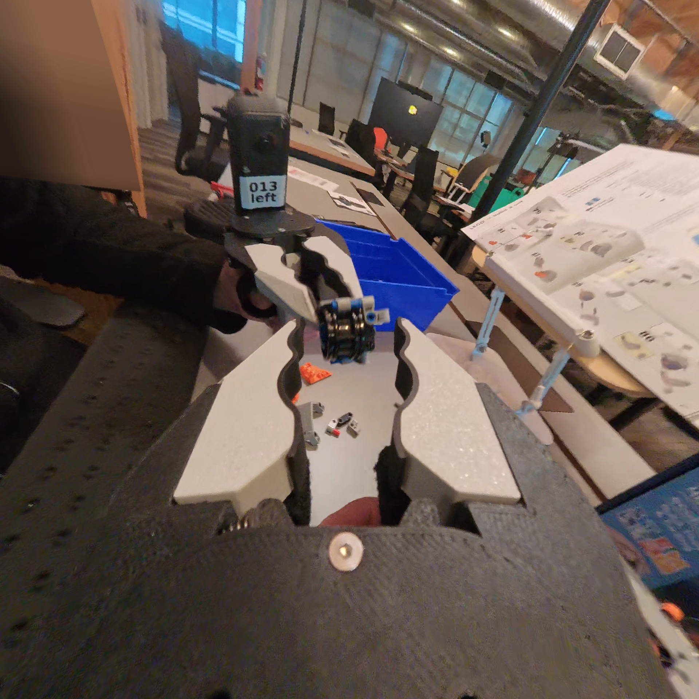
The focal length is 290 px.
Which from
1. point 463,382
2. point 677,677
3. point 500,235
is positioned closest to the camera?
point 463,382

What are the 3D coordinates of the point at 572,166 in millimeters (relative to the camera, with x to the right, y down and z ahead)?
(1779, -1460, 2335)

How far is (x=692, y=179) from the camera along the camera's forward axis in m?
0.382

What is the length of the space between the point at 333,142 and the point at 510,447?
2.784 metres

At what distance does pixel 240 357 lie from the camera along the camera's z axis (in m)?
0.368

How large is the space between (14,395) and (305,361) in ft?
0.870

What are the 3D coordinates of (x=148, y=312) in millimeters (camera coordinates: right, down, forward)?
(-237, -44, 346)

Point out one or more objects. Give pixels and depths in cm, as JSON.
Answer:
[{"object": "grey table", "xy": [348, 465], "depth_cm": 30.5}, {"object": "blue bin", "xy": [393, 272], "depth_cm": 65.5}]

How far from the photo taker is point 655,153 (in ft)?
1.447

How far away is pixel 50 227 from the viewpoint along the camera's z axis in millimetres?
291

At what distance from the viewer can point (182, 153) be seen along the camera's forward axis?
1.801 m

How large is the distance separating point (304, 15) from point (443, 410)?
9.573 feet

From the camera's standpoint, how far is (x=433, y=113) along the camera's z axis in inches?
196.29

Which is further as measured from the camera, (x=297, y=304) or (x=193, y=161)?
(x=193, y=161)

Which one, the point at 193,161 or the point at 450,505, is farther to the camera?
the point at 193,161

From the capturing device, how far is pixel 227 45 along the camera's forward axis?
4.399m

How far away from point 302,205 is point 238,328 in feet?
2.602

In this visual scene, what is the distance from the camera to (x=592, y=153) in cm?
181.0
